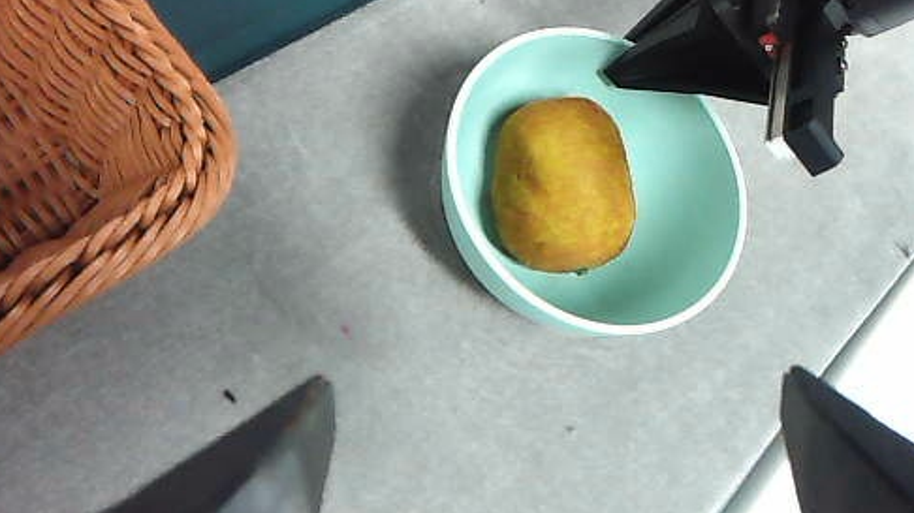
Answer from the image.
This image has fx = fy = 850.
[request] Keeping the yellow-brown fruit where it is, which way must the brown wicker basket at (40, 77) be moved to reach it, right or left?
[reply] right
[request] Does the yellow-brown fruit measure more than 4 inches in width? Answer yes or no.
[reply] No
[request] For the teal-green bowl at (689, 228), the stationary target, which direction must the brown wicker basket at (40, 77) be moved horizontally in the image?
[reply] right
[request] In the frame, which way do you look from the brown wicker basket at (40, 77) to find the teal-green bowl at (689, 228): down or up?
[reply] down
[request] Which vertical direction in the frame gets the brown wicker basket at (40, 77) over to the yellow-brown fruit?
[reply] down
